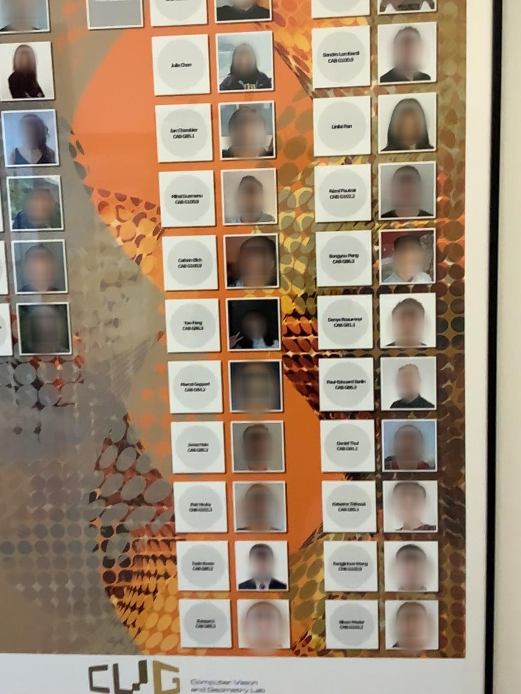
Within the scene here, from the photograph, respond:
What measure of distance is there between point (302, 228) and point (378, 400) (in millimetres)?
261

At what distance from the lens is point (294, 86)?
3.33ft

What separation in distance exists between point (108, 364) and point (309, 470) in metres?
0.32

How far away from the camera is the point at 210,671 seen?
3.90ft

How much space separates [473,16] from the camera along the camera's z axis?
3.22ft

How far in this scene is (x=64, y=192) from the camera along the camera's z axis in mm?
1063

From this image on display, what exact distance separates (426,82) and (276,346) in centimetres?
40

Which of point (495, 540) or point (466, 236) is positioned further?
point (495, 540)

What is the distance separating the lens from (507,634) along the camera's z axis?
1.17 meters

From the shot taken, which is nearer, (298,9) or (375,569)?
(298,9)

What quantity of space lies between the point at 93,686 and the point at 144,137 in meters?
0.81

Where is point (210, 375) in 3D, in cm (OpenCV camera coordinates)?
(-7, 4, 110)

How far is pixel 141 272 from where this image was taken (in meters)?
1.07

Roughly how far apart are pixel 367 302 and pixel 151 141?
366 millimetres

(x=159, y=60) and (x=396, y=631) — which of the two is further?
(x=396, y=631)

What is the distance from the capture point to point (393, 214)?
104 cm

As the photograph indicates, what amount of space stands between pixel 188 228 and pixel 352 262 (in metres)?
0.23

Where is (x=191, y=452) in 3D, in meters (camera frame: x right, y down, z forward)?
(-0.10, 0.15, 1.12)

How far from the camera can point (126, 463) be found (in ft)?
3.71

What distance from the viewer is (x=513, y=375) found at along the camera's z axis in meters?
1.09

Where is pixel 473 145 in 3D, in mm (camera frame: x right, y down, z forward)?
(281, -266, 1015)
